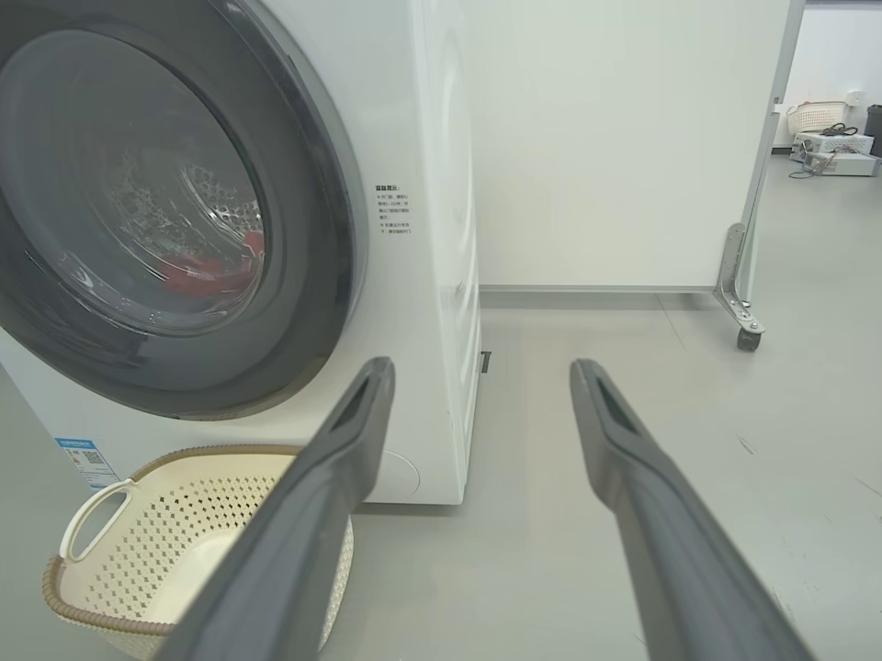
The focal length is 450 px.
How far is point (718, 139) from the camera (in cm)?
90.1
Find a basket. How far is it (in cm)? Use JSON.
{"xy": [123, 586], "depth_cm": 50.7}
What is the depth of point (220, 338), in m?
0.438
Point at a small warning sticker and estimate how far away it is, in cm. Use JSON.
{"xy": [83, 453], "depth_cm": 62.3}
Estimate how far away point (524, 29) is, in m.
0.821
